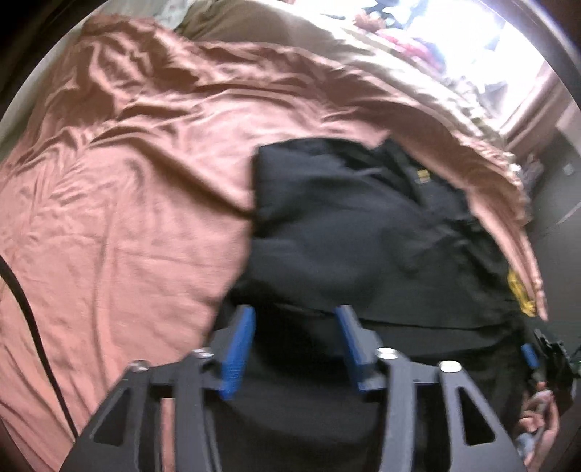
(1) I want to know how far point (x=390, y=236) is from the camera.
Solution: About 23.5 cm from the camera.
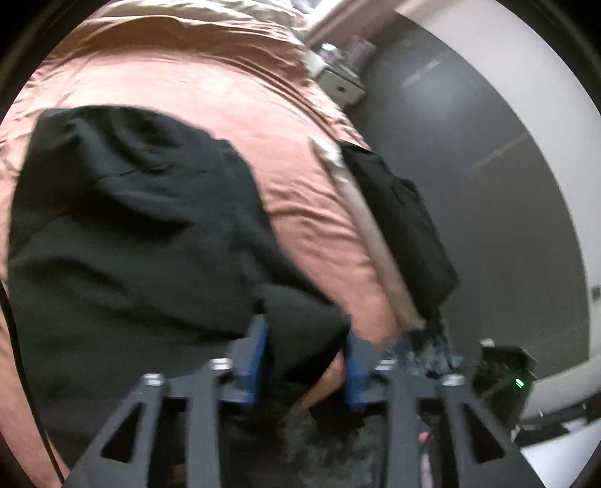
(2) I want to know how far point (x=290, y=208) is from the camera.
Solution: About 34.3 cm from the camera.
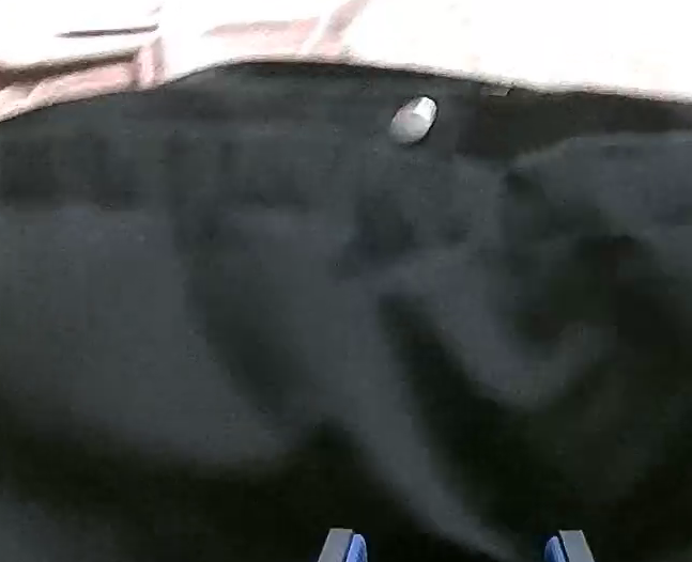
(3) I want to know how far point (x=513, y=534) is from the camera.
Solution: About 10.8 cm from the camera.
